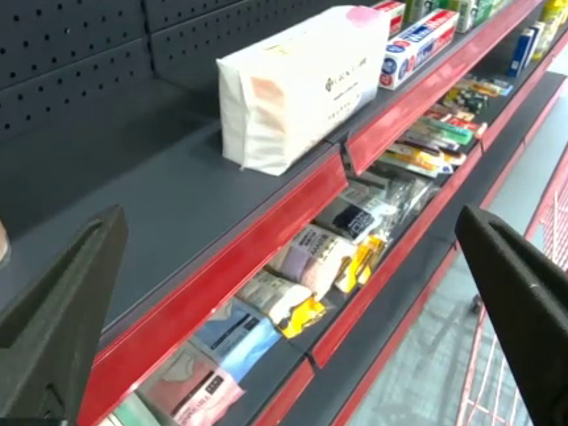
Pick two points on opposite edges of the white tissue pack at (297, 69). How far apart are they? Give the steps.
Real span ≈ 10.5 cm
Opposite edges: (280, 32), (326, 132)
Apparent span = √((326 − 280)² + (132 − 32)²) = 110 px
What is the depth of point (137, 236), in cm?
36.1
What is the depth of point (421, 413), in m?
1.220
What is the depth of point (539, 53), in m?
1.597
